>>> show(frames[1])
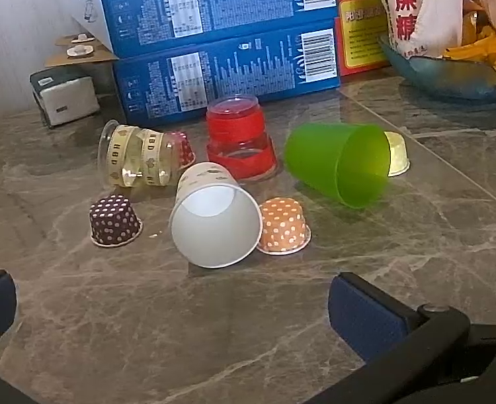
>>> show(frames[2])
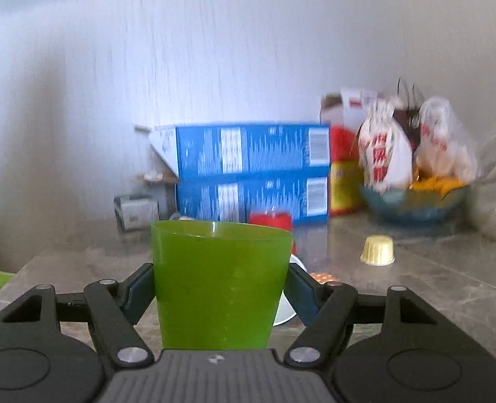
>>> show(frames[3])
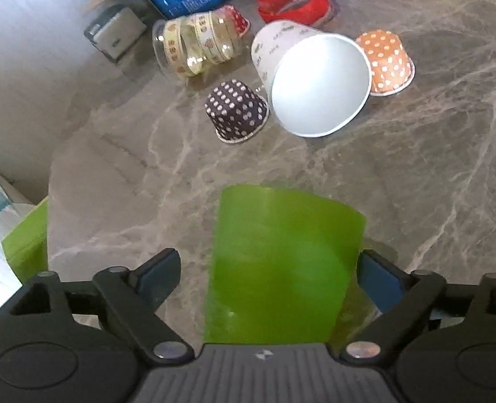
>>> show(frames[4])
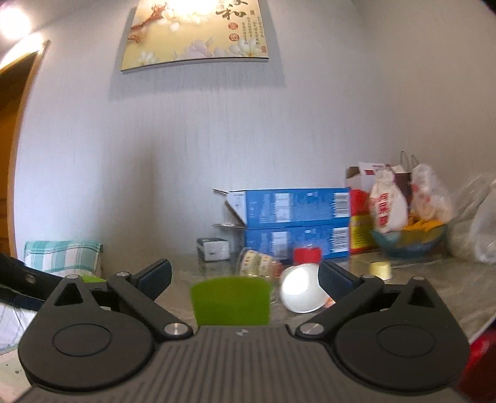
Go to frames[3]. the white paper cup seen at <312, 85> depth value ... 19 cm
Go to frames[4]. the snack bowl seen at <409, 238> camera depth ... 46 cm
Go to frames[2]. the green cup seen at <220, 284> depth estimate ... 11 cm
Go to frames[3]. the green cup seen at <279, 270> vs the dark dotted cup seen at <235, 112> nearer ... The green cup
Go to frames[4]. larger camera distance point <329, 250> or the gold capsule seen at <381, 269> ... Point <329, 250>
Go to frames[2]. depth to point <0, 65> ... 55 cm
